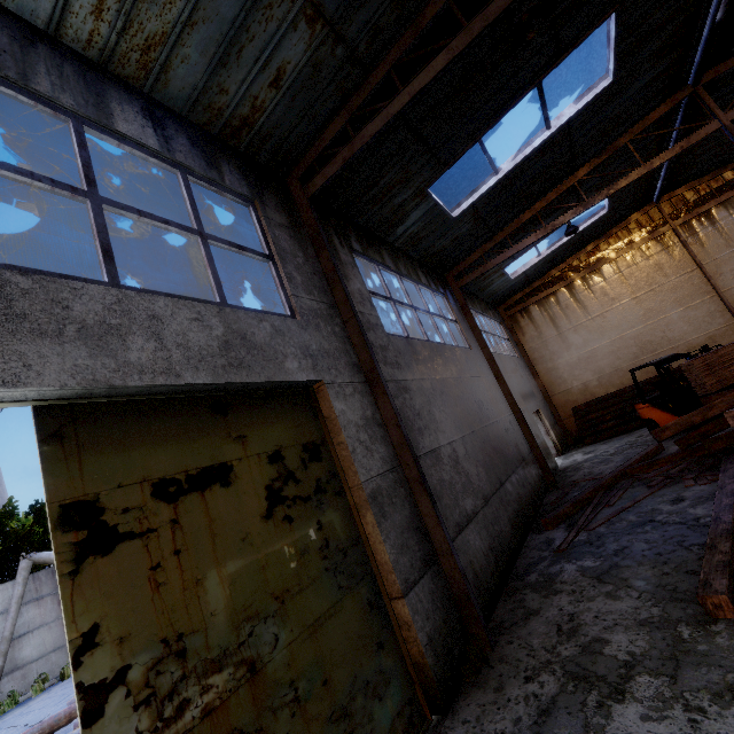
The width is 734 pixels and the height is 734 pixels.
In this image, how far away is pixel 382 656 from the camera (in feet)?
12.6

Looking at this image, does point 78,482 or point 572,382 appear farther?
point 572,382

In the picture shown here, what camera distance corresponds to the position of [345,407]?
16.1 ft

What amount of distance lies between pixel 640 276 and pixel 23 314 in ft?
69.2

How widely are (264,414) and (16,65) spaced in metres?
3.92

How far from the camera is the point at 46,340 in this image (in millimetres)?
2537

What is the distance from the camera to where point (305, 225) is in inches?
252

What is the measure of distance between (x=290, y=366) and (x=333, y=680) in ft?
10.2

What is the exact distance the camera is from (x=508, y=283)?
1748 centimetres

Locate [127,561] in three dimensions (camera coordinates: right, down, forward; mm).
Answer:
(-1639, 1332, 2516)

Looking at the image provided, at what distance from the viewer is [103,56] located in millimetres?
4148

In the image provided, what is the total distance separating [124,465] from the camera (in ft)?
9.06

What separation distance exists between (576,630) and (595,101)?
425 inches

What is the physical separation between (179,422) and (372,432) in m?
2.60

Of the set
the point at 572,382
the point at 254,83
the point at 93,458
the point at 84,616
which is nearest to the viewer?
the point at 84,616

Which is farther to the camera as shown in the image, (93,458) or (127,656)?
(93,458)

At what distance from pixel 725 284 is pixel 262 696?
2102 centimetres

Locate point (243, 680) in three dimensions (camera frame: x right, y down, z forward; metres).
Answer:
(-0.92, 2.34, 2.74)

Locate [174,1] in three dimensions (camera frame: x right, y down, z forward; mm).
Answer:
(-2106, -4005, 4023)

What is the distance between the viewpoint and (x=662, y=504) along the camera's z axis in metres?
6.95

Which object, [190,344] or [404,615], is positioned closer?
[190,344]

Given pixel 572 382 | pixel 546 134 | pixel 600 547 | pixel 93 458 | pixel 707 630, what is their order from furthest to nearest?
pixel 572 382 > pixel 546 134 > pixel 600 547 > pixel 707 630 > pixel 93 458

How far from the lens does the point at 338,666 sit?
11.1ft
